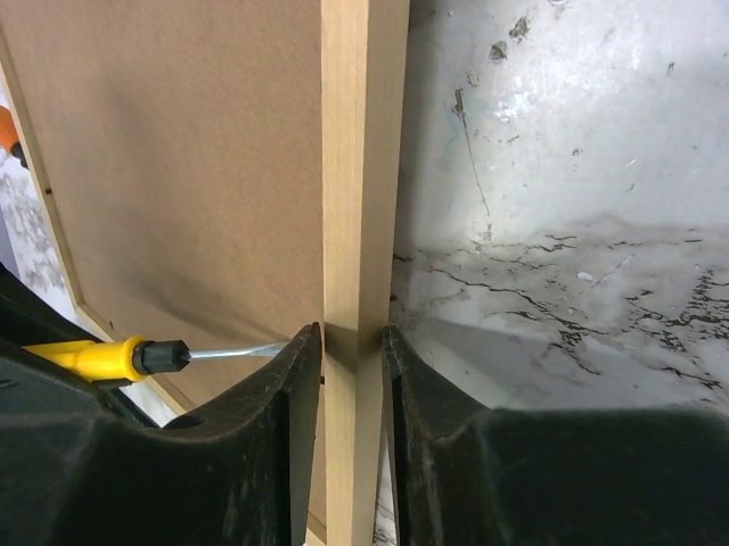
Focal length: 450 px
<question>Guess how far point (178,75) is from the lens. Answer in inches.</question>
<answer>Approximately 7.0 inches.</answer>
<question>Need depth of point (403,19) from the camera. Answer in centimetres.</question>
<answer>Approximately 11.3 centimetres.</answer>
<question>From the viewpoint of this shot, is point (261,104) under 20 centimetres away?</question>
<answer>Yes.</answer>
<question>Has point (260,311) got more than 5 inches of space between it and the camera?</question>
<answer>Yes.</answer>
